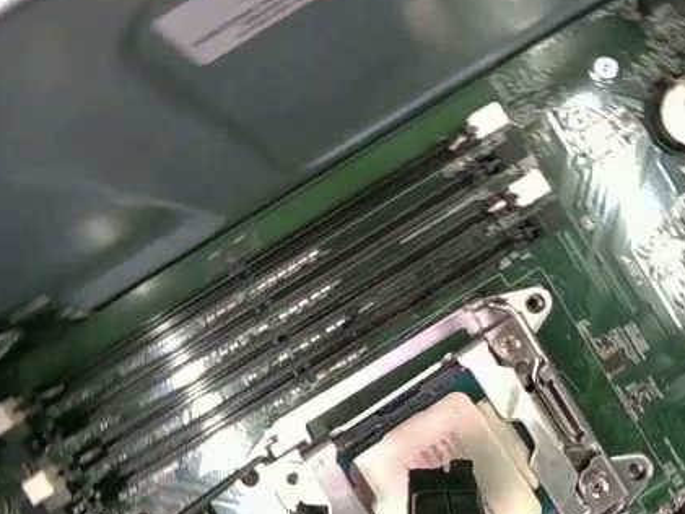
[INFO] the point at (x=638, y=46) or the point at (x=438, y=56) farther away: point at (x=638, y=46)
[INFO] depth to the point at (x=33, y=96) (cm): 7.1
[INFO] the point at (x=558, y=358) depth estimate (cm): 17.9
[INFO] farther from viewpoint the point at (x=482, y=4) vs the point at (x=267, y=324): point at (x=267, y=324)
